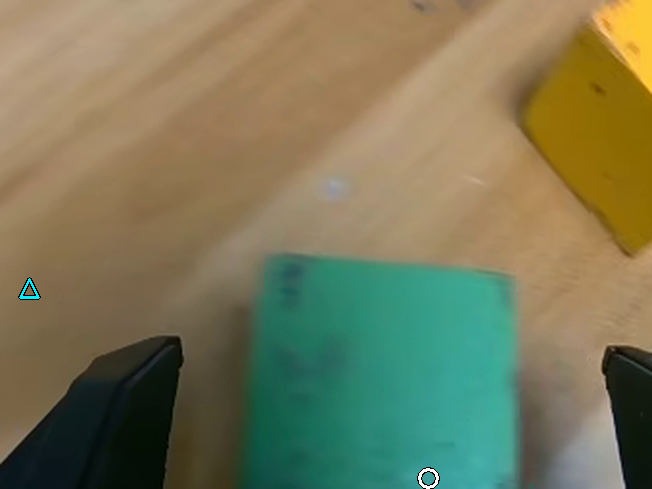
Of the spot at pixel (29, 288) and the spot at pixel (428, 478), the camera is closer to the spot at pixel (428, 478).
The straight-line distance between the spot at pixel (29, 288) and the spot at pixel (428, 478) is 91 mm.
